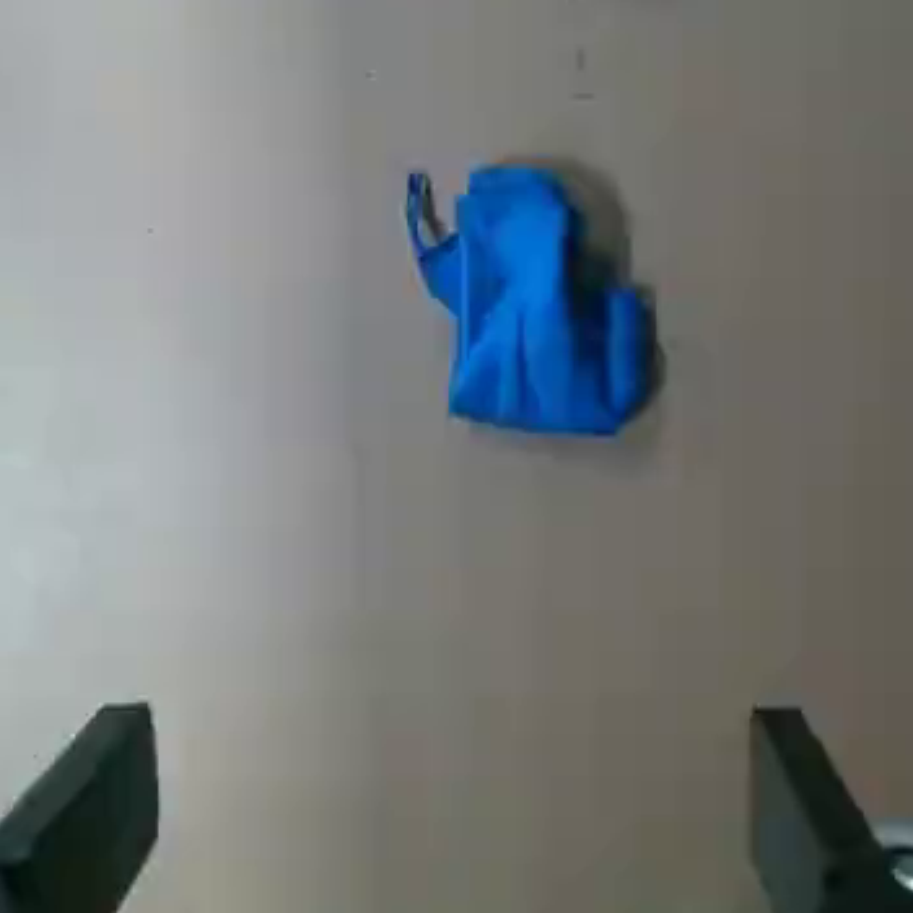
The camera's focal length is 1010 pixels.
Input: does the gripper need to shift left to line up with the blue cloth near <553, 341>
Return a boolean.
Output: false
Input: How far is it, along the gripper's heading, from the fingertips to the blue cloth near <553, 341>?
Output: Approx. 394 mm.
